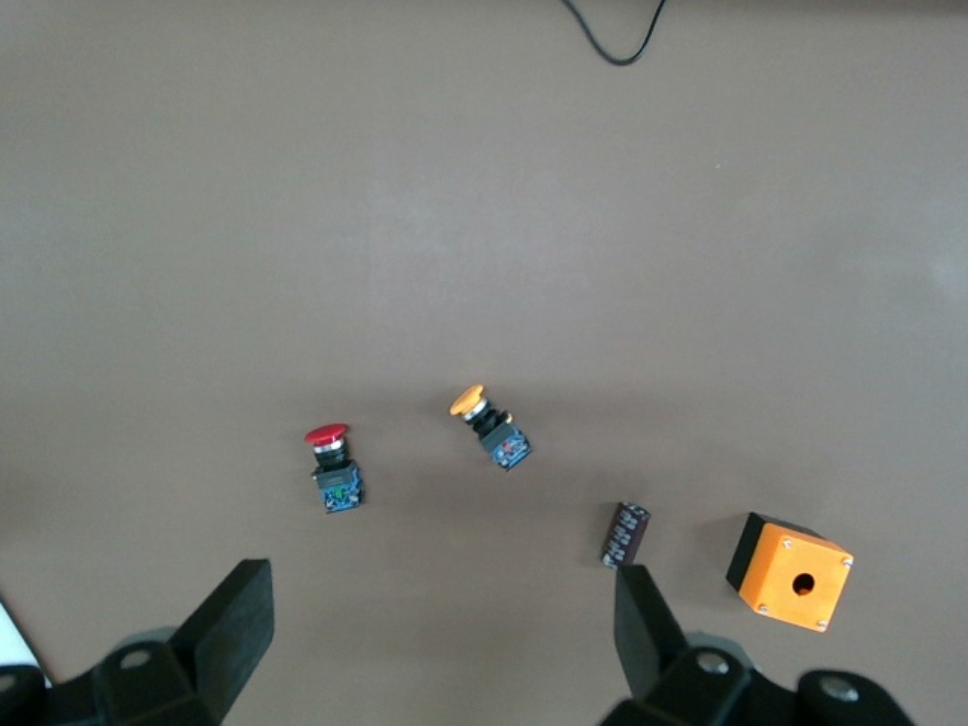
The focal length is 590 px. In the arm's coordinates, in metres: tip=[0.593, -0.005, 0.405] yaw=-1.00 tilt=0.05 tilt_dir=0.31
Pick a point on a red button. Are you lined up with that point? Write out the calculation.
Red button: pixel (327, 434)
Spot straight below the gripper: (467, 402)
Error right in the image ≈ -0.130 m
Error up in the image ≈ -0.029 m
Image right, in the arm's axes = (cos(yaw), sin(yaw)) = (cos(-1.00), sin(-1.00)) = (0.540, -0.841)
Image up, in the arm's axes = (-sin(yaw), cos(yaw)) = (0.841, 0.540)
Move = error right * image right + error up * image up = -0.130 * (0.540, -0.841) + (-0.029) * (0.841, 0.540) = (-0.095, 0.094) m
Goal = tip + move = (0.593, -0.005) + (-0.095, 0.094) = (0.498, 0.089) m
Distance to move = sqrt((-0.095)^2 + 0.094^2) = 0.134 m
Lined up (within 0.02 m)? 0.134 >= 0.02, so no
